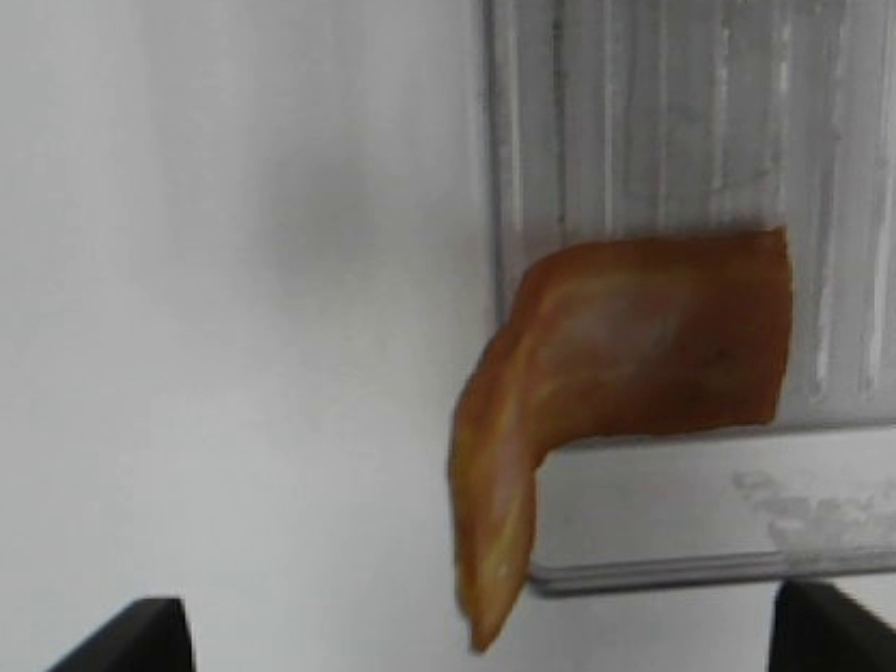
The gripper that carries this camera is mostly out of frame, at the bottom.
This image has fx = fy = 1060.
> Straight-line distance, gripper fingertips to the slice?
0.120 meters.
